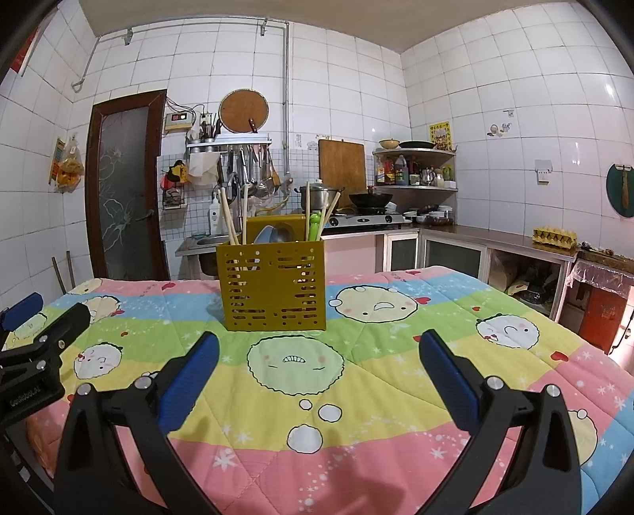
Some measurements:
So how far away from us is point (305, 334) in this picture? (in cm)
The camera is 33 cm from point (305, 334).
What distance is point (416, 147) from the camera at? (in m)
I'd say 1.79 m.
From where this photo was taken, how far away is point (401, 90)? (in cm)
Roughly 203 cm.
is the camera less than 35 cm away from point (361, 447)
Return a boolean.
True
